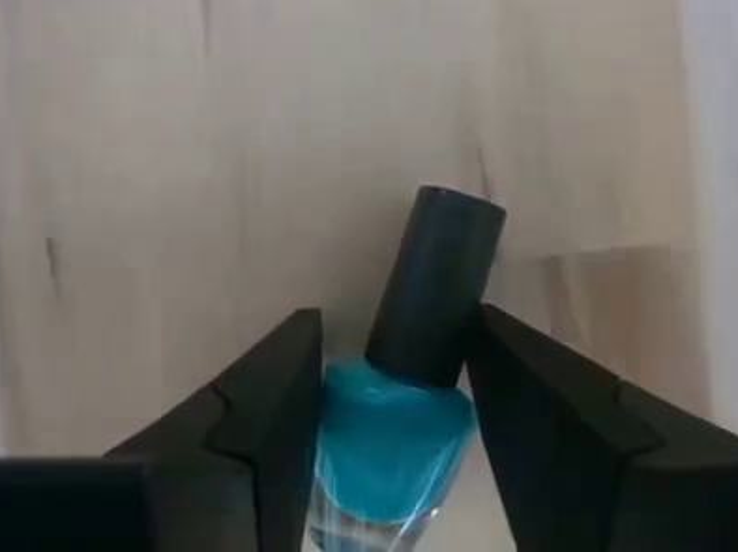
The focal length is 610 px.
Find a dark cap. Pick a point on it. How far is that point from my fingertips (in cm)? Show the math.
Where the fingertips would meet: pixel (401, 327), depth ~ 11.0 cm
Dark cap: pixel (429, 302), depth ~ 9.7 cm
Forward = object depth - fingertip depth = 9.7 - 11.0 = -1.3 cm
Right of the fingertips ~ 0.3 cm
Down from the fingertips ~ -0.6 cm
Total distance = sqrt(forward**2 + right**2 + down**2) = sqrt((-1.3)**2 + 0.3**2 + (-0.6)**2) = 1.5 cm
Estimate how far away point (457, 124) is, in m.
0.109
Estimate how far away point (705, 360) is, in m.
0.112
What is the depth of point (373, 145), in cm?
10.9
